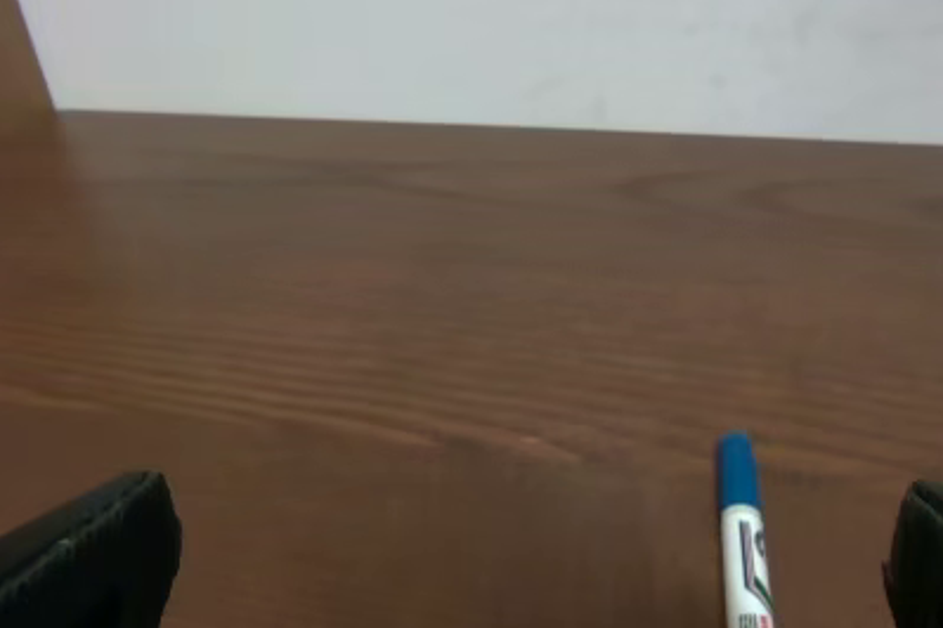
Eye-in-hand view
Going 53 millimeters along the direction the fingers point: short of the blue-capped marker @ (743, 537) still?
Yes.
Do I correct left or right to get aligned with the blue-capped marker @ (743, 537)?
Right.
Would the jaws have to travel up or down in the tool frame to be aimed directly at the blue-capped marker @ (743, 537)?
Down.
